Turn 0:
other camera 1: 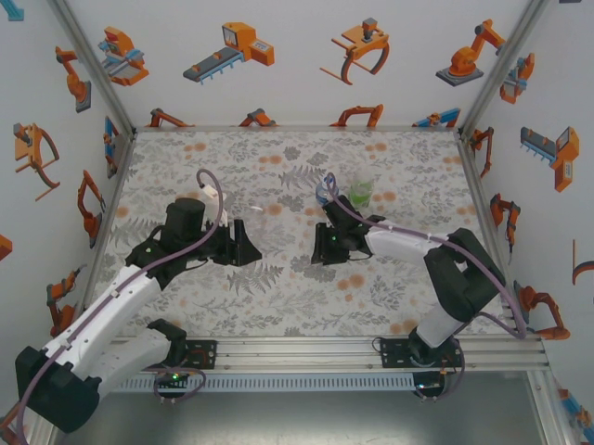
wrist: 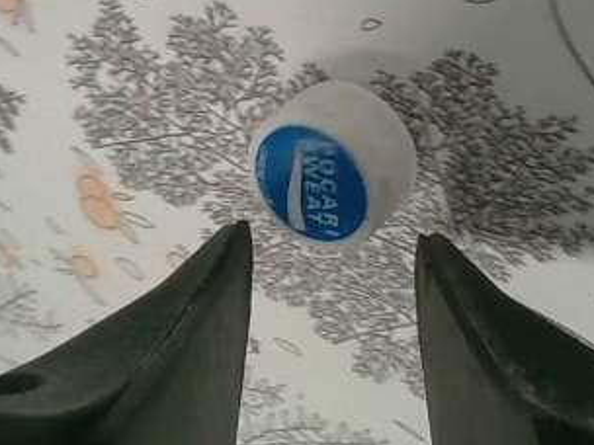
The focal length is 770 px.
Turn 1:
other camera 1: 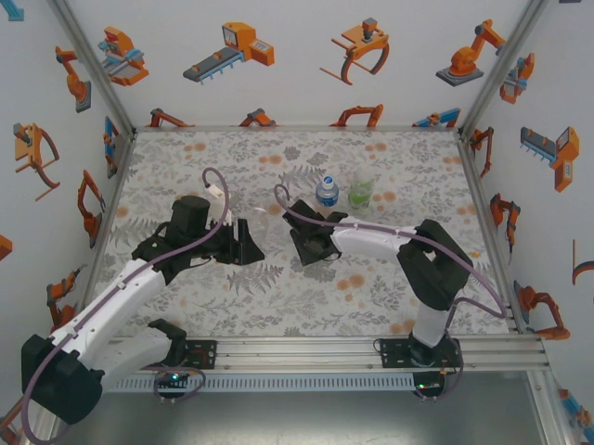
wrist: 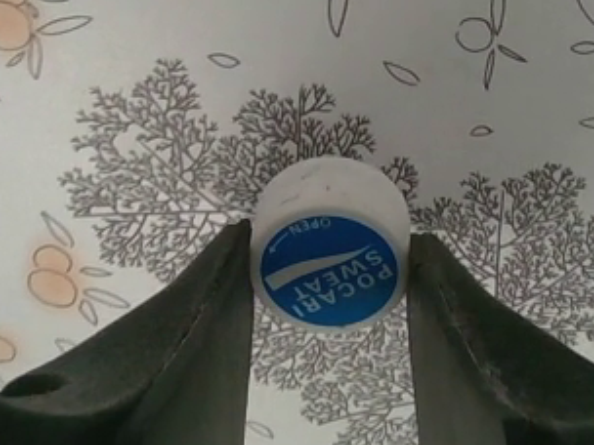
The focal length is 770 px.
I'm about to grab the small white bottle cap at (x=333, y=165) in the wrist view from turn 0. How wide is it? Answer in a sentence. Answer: The small white bottle cap at (x=333, y=165) in the wrist view from turn 0 is approximately 3.0 centimetres in width.
